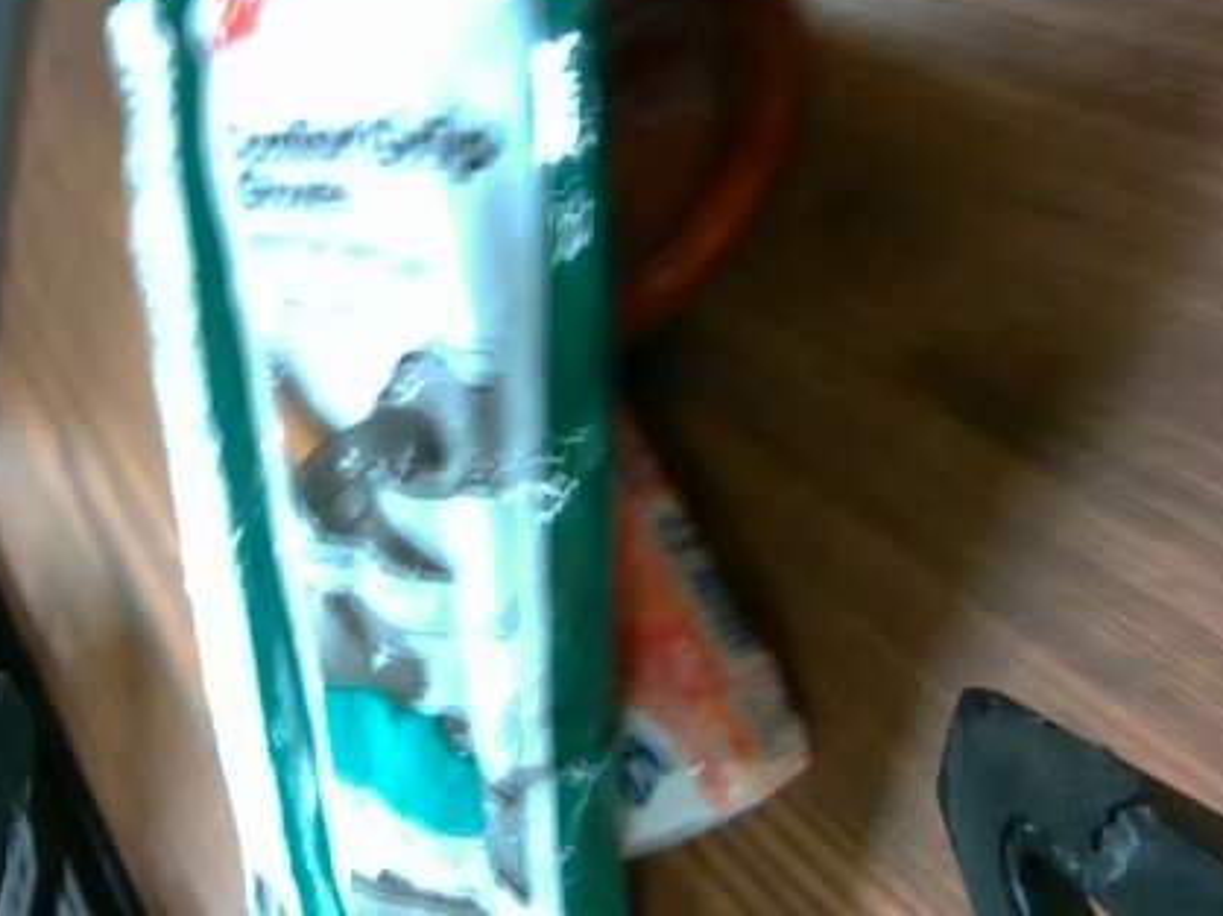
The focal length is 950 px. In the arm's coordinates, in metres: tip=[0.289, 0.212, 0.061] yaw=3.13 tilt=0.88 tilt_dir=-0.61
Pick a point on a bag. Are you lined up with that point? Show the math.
Bag: at (355, 51)
Going straight down, the gripper lands at: (828, 615)
Offset right in the picture ≈ -0.023 m
Offset up in the picture ≈ 0.075 m
Picture right, in the arm's axes = (cos(yaw), sin(yaw)) = (cos(3.13), sin(3.13)) = (-1.000, 0.012)
Picture up, in the arm's axes = (-sin(yaw), cos(yaw)) = (-0.012, -1.000)
Move = offset right · picture right + offset up · picture up = -0.023 · (-1.000, 0.012) + 0.075 · (-0.012, -1.000) = (0.022, -0.075) m
New position = tip + move = (0.289, 0.212) + (0.022, -0.075) = (0.311, 0.137) m
Length of the move = √(0.022² + (-0.075)²) = 0.078 m
Lined up (within 0.02 m)? 0.078 ≥ 0.02, so no
